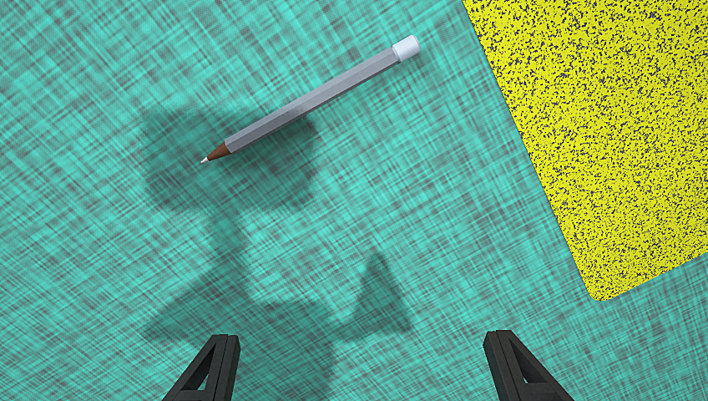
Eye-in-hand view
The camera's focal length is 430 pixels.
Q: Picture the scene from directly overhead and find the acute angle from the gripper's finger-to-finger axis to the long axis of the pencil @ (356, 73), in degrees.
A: 29
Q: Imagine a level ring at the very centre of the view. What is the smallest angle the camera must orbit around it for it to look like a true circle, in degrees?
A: 26
